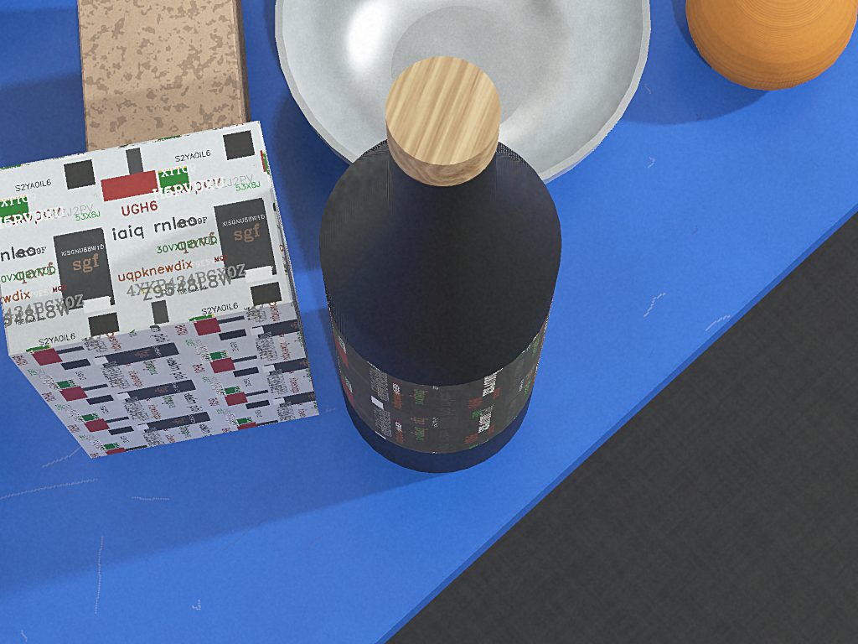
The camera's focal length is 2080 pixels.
3D distance between the box at (154, 290) and the bottle at (439, 274) ... 10.6 cm
distance from the spot at (765, 135) to the spot at (653, 485) ... 64.6 cm
closer one (the box at (154, 290), the spot at (457, 29)) ... the box at (154, 290)
the bottle at (439, 274) depth value ... 60.7 cm
depth to the spot at (765, 135) ... 85.5 cm
Distance (the spot at (259, 305), the spot at (622, 61)) ... 23.2 cm
est. distance the spot at (699, 277) to the spot at (457, 29) ... 14.4 cm
deeper of the spot at (259, 305) and the spot at (622, 61) ... the spot at (622, 61)
